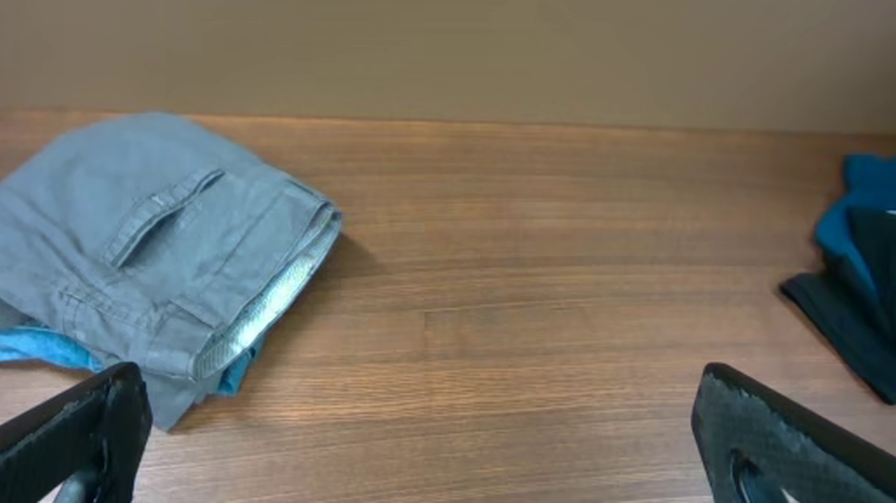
**Can you estimate how wide the grey cloth actually is?**
about 248 millimeters

